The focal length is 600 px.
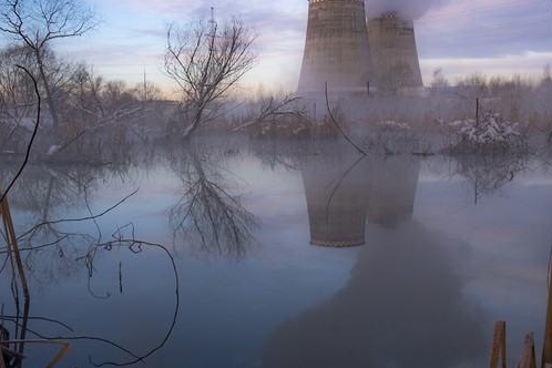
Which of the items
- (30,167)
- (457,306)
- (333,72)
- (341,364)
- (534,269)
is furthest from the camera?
(333,72)

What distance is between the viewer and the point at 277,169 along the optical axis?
10.6 metres

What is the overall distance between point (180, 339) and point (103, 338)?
15.2 inches

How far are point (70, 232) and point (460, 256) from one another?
11.1ft

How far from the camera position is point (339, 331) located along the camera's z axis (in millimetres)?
2898

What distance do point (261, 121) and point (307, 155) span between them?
4.55 m

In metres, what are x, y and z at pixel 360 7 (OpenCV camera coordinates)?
(2.77, -5.79, 19.95)

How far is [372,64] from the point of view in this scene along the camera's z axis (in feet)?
71.5

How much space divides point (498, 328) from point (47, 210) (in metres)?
5.97

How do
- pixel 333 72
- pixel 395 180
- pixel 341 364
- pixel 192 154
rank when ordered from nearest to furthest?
pixel 341 364 < pixel 395 180 < pixel 192 154 < pixel 333 72

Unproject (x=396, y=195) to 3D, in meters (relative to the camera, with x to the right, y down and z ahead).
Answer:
(1.42, 0.14, 7.18)

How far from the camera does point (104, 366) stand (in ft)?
8.52

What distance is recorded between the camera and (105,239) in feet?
16.8

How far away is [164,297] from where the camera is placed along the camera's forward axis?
138 inches

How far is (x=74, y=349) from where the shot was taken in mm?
2780

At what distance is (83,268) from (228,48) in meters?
13.0

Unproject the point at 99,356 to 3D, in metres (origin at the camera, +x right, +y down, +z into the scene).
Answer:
(-0.80, 0.78, 2.71)

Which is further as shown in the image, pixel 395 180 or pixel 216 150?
pixel 216 150

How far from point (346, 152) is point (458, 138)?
2350 mm

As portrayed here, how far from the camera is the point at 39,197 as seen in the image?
25.4ft

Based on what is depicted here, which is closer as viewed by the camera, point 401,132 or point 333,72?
point 401,132

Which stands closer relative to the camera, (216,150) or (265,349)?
(265,349)

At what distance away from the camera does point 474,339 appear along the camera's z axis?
2784 millimetres
